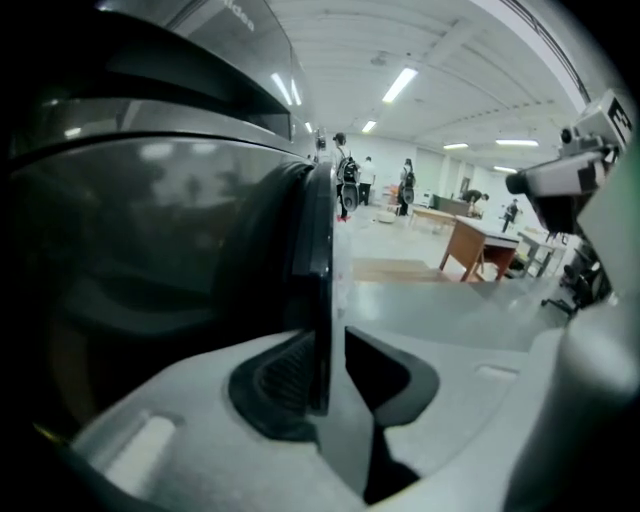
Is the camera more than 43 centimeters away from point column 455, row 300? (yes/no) yes
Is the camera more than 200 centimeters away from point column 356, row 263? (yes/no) no
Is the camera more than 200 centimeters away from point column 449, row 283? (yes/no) no
